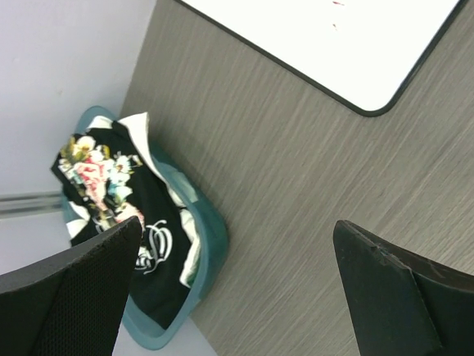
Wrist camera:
From the lens, the teal basket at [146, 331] is about 45.9 cm away.
Along where the gripper points, the separation between its tips and the white board at [355, 40] is 23.5 cm.
The lateral shift required before the jaws line up with the teal basket is 14.3 cm to the left.
Seen from the wrist camera, the white board at [355, 40] is offset from the fingertips by 11.4 cm to the right.
